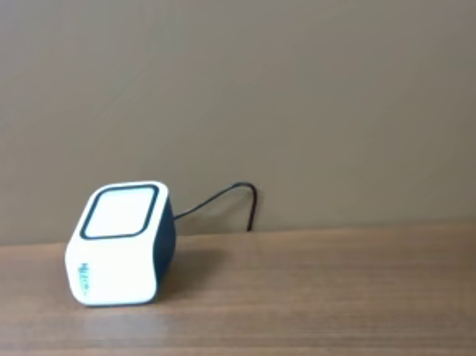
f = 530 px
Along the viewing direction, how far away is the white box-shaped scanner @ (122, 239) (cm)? That's 50.4 centimeters.
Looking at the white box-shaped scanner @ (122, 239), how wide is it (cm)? I'd say 10.4 centimeters.
